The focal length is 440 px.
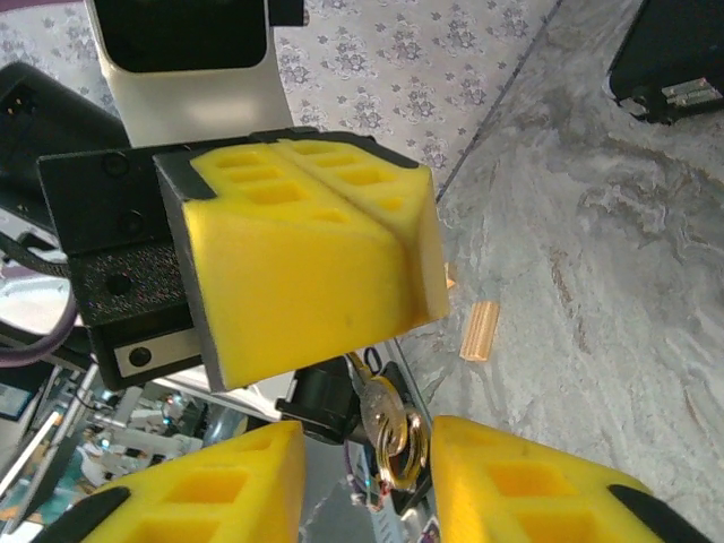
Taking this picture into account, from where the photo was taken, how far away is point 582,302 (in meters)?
0.363

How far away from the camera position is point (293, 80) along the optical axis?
0.637 m

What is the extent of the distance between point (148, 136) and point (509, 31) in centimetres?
69.1

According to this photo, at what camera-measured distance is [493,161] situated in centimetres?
60.8

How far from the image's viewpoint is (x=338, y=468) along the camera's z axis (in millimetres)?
606

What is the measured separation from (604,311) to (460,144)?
43.6 cm

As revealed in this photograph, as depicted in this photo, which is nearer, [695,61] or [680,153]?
[695,61]

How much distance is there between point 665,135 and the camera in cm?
36.0

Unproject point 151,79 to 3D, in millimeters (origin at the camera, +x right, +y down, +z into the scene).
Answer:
(-51, -45, 104)

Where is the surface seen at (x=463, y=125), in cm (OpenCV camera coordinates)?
(15.6, -23.0, 69.5)

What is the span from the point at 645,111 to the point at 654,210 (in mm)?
81

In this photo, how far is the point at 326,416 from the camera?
0.460m

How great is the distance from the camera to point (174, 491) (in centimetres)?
6.4

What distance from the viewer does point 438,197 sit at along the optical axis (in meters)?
0.723

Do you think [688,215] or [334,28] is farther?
[334,28]

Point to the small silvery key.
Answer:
(382, 410)

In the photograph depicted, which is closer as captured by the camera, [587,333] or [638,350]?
[638,350]

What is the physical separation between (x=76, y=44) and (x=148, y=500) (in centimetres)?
73.5
